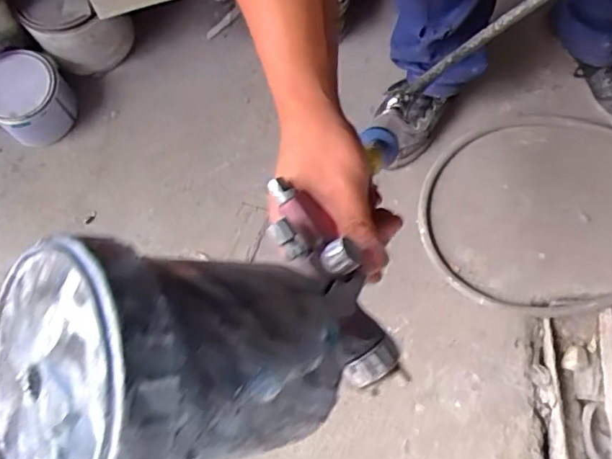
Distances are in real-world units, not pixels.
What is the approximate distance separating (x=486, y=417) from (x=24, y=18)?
3.061 ft

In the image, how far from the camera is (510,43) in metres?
0.991

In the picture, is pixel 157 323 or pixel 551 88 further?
pixel 551 88

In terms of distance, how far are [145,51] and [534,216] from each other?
0.755 meters

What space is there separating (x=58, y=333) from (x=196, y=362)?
4.5cm

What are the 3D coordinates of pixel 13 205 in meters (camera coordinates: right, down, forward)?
(-0.495, -0.042, 0.939)

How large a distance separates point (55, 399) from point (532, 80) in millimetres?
988

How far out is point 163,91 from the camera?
1004 mm

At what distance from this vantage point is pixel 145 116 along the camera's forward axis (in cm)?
98.7

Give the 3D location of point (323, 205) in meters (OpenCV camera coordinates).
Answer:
(0.011, -0.015, 0.351)

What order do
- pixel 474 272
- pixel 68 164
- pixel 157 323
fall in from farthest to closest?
pixel 68 164
pixel 474 272
pixel 157 323

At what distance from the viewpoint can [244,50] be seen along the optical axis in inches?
40.04

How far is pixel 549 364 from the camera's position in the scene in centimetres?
85.2

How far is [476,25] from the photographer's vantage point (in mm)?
797

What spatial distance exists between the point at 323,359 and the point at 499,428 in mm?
677

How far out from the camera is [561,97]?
0.977 meters

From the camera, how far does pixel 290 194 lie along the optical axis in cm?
34.3

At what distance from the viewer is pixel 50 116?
909 mm

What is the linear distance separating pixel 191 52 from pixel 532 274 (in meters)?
0.701

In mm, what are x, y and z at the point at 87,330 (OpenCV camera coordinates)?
(-67, 31, 171)

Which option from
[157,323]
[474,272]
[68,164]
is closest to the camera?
[157,323]

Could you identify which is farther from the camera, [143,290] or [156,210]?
[156,210]
